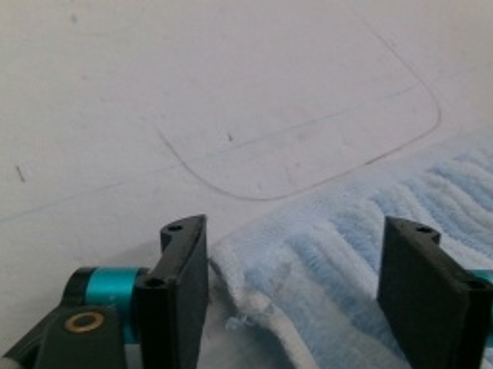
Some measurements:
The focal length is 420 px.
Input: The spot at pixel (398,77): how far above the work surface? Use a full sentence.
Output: The spot at pixel (398,77) is 0 mm above the work surface.
